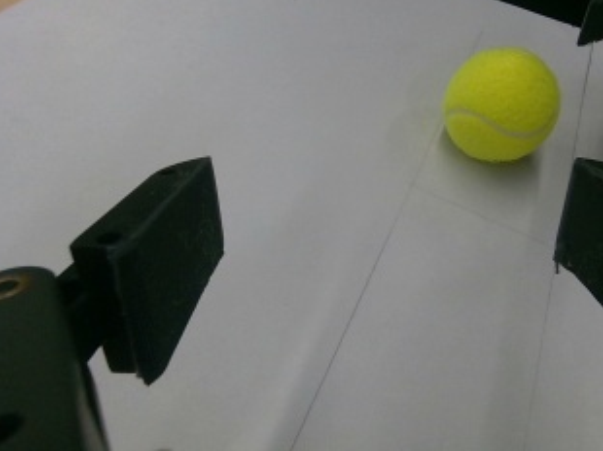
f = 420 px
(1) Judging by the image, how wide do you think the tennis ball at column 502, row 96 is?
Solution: 2.4 inches
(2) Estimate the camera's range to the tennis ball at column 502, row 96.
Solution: 8.8 inches
